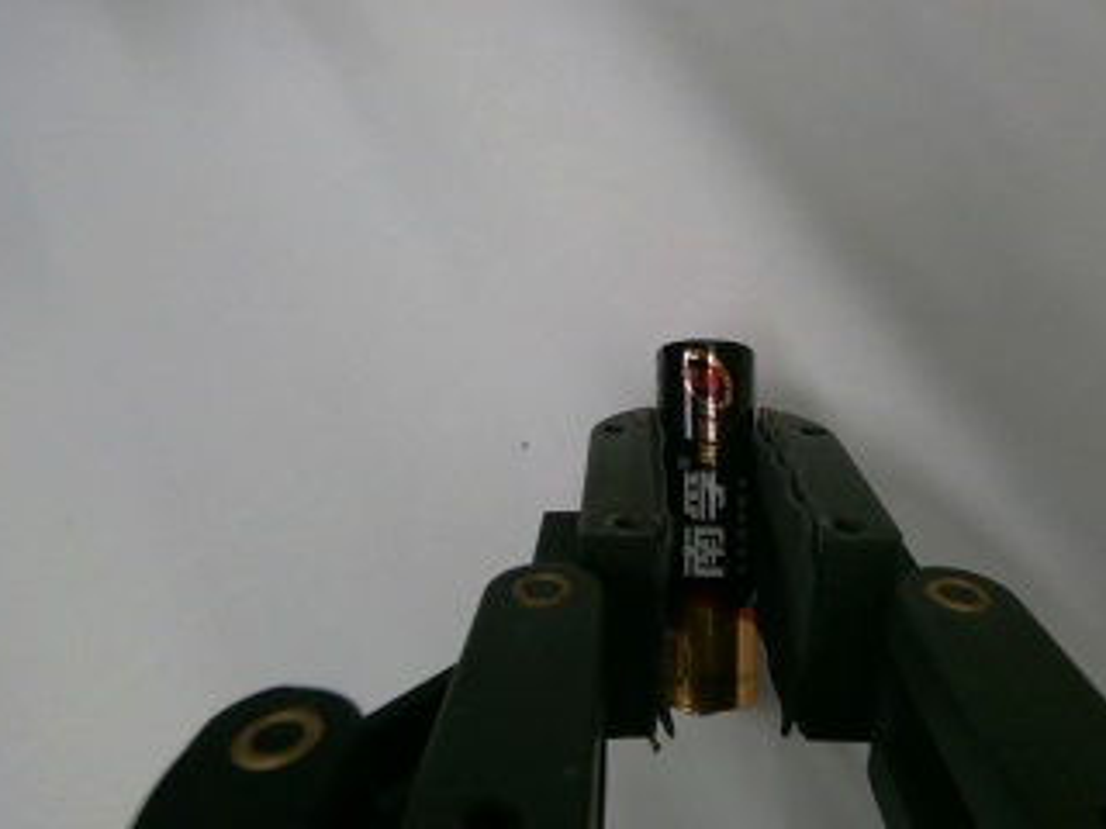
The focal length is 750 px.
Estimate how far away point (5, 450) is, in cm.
15.6
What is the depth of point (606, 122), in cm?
13.8
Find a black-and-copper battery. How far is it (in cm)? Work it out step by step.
Pixel: (706, 367)
Endpoints: (704, 340), (709, 713)
Span in the image = sqrt((709 - 704)**2 + (713 - 340)**2) = 373 px
True span ~ 4.9 cm
Depth = focal length * true span / span in the image = 750 * 4.9 / 373 = 9.9 cm
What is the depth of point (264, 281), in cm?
14.9
